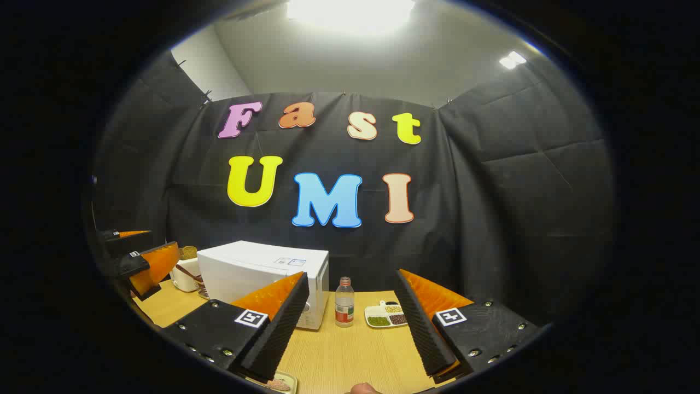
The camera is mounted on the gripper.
For the surface at (354, 109) and the white microwave oven at (257, 276), how much farther from the camera is the first?
A) 42.6 cm
B) 66.0 cm

B

For the surface at (273, 156) and the surface at (493, 160), how much farther from the camera is the first?
A) 66.6 cm
B) 32.3 cm

B

How far into the scene is the surface at (496, 195), counting from the camera?
A) 18.3 cm
B) 10.3 cm
C) 57.7 cm
D) 32.5 cm

C

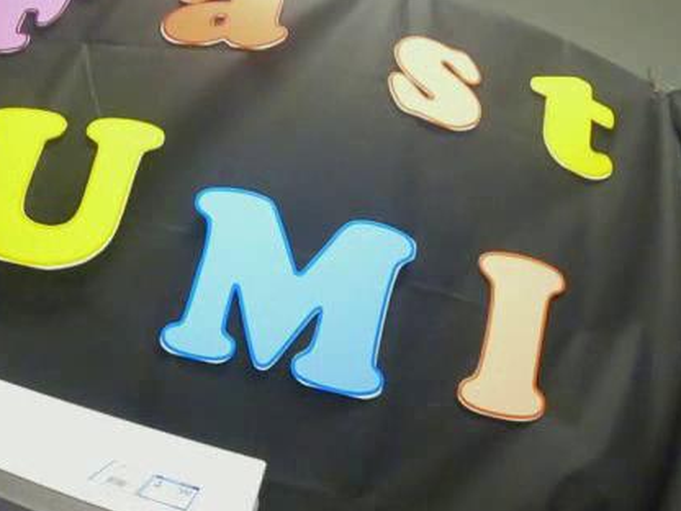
For the surface at (320, 264) and the white microwave at (100, 498), how much farther from the camera is the first?
A) 90.1 cm
B) 52.0 cm

B

How far into the scene is the surface at (267, 54), counting from the camera?
A) 94.7 cm
B) 50.4 cm

A

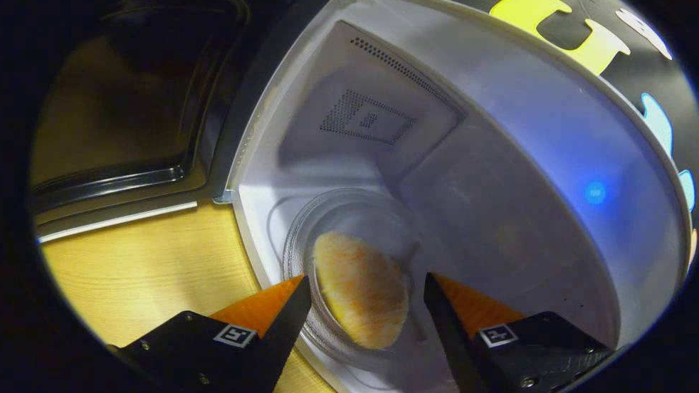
How far into the scene is the surface at (273, 62), counting from the camera?
A) 51.3 cm
B) 24.7 cm
C) 11.9 cm
D) 106.5 cm

C

